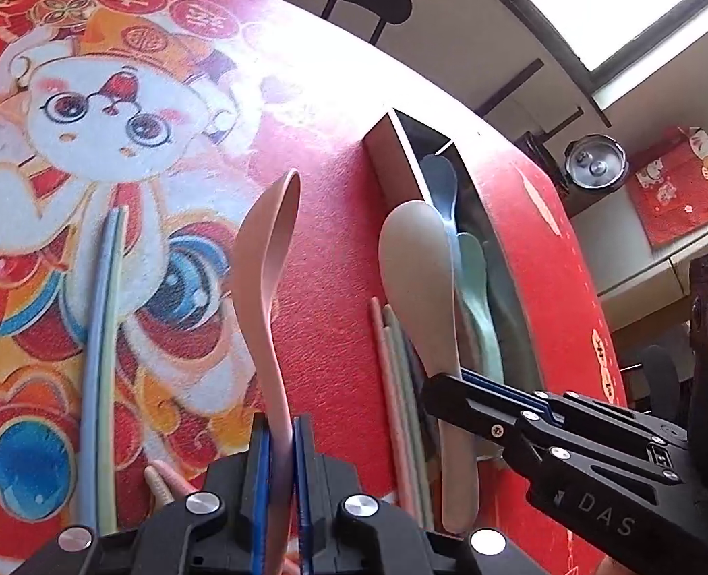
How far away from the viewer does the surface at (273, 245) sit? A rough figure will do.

12cm

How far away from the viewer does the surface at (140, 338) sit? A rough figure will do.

16cm

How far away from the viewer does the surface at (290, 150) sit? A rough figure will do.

28cm

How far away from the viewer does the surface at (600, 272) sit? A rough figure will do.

169cm

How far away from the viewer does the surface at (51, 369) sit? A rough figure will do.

13cm

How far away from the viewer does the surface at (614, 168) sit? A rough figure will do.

133cm

